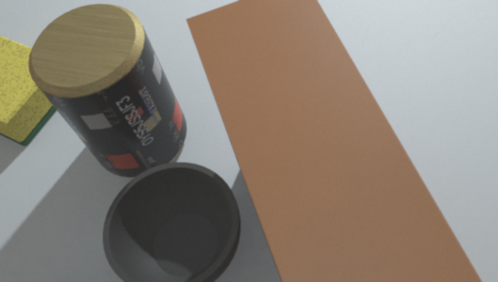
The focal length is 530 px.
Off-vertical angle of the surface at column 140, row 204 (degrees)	21 deg
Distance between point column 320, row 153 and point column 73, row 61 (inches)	7.1 inches
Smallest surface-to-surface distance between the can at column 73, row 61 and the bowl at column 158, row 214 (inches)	0.8 inches
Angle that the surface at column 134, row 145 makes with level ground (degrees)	90 deg
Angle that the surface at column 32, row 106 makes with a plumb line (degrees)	0 deg
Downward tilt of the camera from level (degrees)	57 deg
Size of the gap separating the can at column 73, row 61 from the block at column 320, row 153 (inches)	1.9 inches
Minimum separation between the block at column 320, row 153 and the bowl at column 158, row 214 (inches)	0.4 inches
